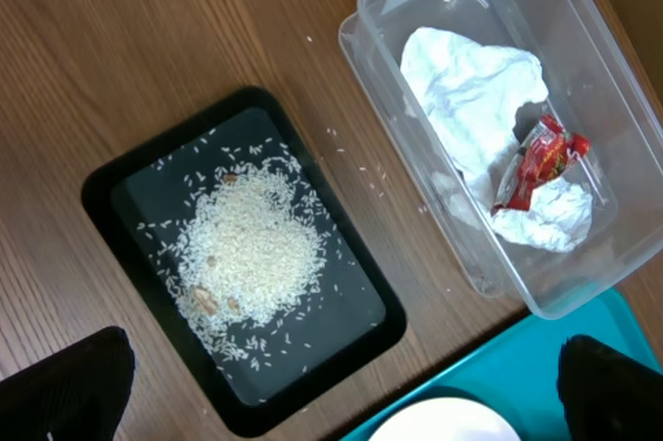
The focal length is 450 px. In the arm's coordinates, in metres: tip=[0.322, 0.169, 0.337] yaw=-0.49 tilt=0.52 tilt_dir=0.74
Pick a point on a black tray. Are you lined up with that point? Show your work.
Black tray: pixel (140, 187)
Going straight down, the gripper lands at: (279, 242)
Error right in the image ~ -0.127 m
Error up in the image ~ 0.050 m
Image right, in the arm's axes = (cos(yaw), sin(yaw)) = (cos(-0.49), sin(-0.49)) = (0.882, -0.471)
Image up, in the arm's axes = (-sin(yaw), cos(yaw)) = (0.471, 0.882)
Move = error right * image right + error up * image up = -0.127 * (0.882, -0.471) + 0.050 * (0.471, 0.882) = (-0.088, 0.104) m
New position = tip + move = (0.322, 0.169) + (-0.088, 0.104) = (0.234, 0.273) m
Distance to move = sqrt((-0.088)**2 + 0.104**2) = 0.136 m
Lined up (within 0.02 m)? 0.136 >= 0.02, so no
